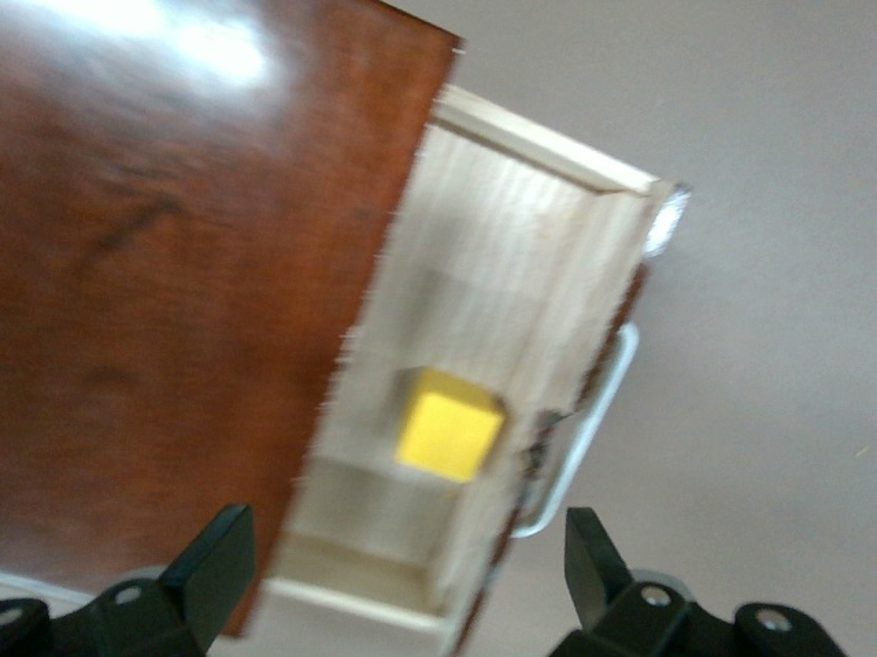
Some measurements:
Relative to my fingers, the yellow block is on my right.
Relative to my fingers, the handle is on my right.
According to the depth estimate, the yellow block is 0.31 meters from the camera.
